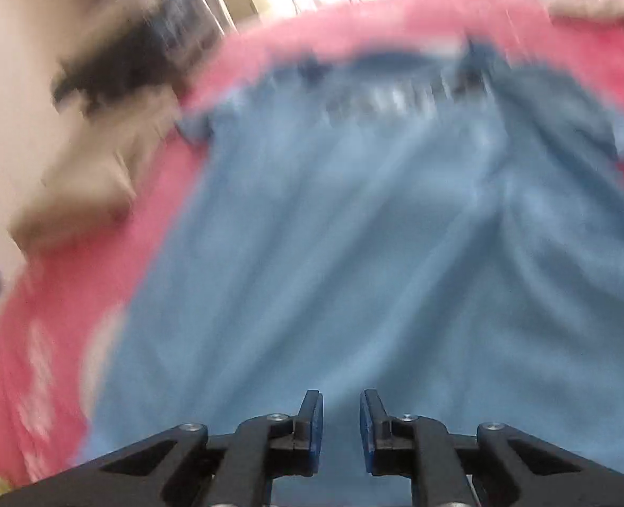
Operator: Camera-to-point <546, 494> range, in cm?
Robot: The depth is 4.8 centimetres.
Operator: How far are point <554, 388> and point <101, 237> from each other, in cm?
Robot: The distance is about 47.3 centimetres.
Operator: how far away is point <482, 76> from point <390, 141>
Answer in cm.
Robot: It comes to 15.6 centimetres.
